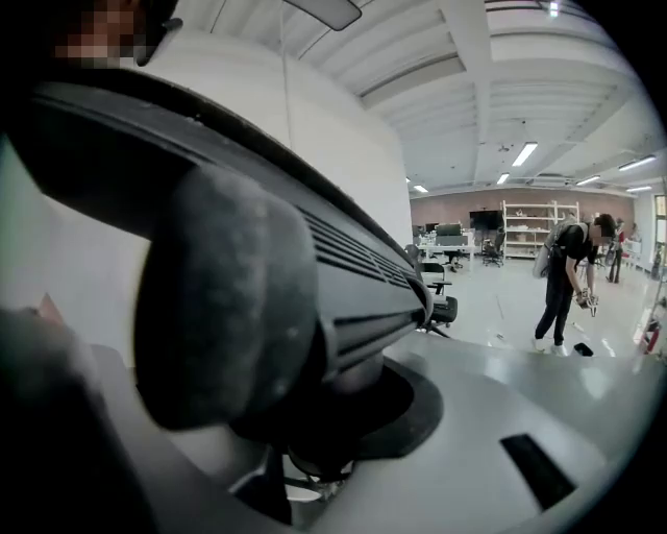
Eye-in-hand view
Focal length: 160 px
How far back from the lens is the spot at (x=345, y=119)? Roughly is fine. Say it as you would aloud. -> one thousand one hundred thirteen millimetres
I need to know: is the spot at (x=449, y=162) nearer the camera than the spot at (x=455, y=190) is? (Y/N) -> Y
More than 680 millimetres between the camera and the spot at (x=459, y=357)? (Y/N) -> Y
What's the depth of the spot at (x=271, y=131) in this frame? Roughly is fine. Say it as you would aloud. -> six hundred eighty-seven millimetres
